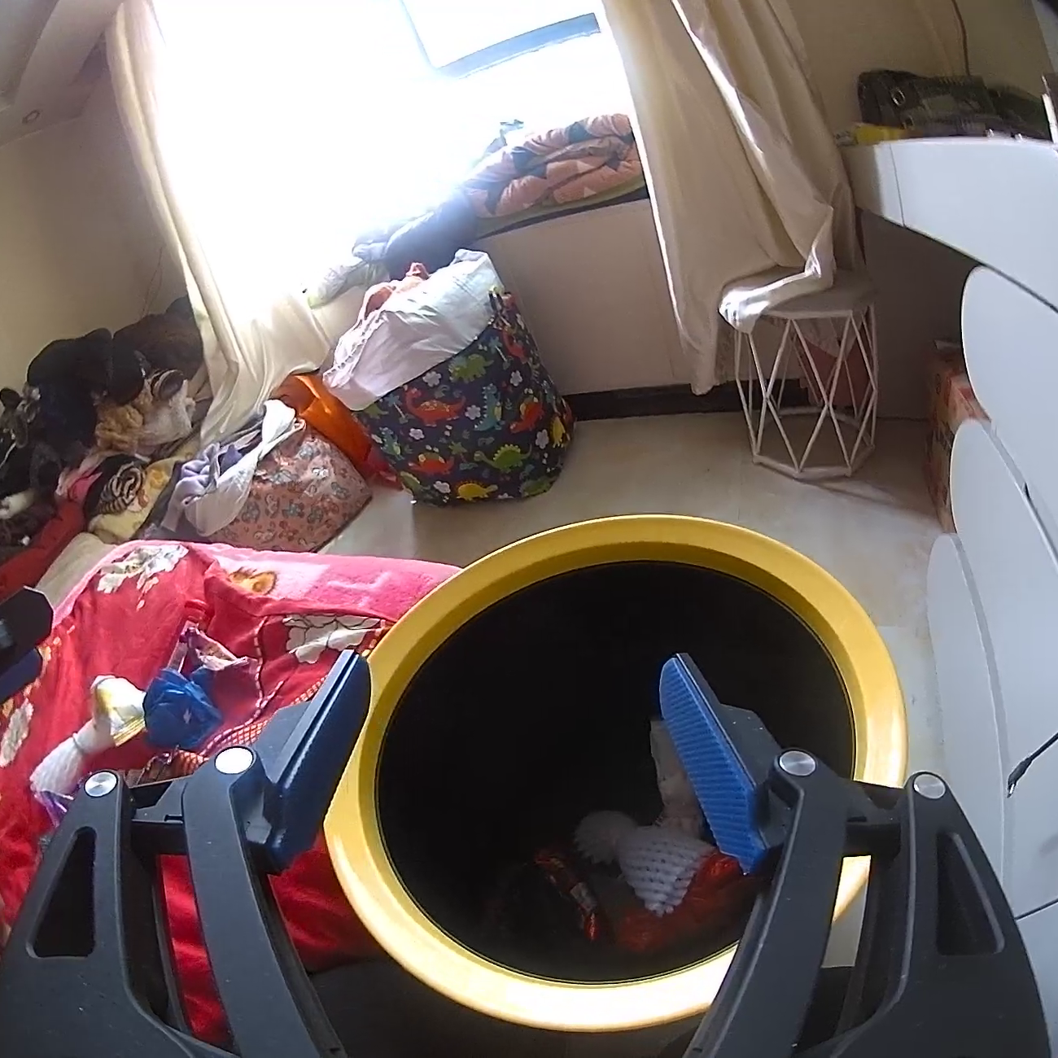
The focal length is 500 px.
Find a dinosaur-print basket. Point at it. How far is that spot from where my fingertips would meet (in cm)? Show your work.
Where the fingertips would meet: pixel (520, 670), depth ≈ 12.9 cm
Dinosaur-print basket: pixel (480, 427), depth ≈ 118.2 cm
Forward = object depth - fingertip depth = 118.2 - 12.9 = 105.3 cm
Right of the fingertips ≈ -8.8 cm
Down from the fingertips ≈ -29.0 cm
Straight-line distance = sqrt(forward^2 + right^2 + down^2) = sqrt(105.3^2 + (-8.8)^2 + (-29.0)^2) = 109.6 cm
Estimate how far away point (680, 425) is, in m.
1.36
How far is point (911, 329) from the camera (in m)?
0.85
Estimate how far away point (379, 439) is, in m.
1.29
